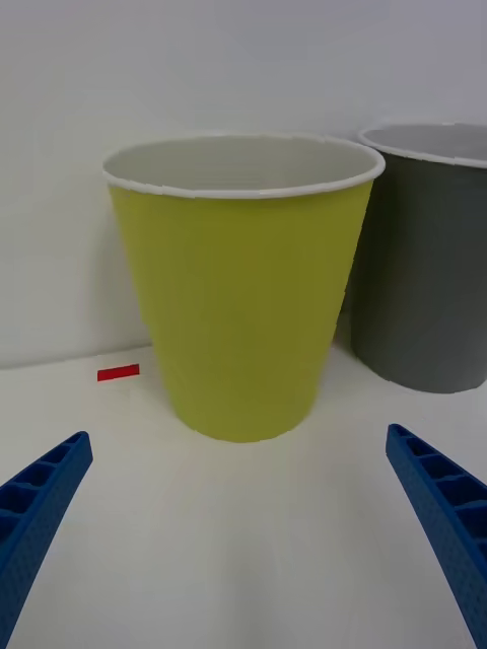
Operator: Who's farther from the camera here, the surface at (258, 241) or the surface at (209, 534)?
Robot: the surface at (209, 534)
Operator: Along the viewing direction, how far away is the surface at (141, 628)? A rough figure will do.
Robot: 241mm
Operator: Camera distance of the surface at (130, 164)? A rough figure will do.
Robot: 325mm
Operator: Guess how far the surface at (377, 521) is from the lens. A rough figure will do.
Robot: 295mm
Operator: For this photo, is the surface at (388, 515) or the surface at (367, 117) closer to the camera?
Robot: the surface at (388, 515)
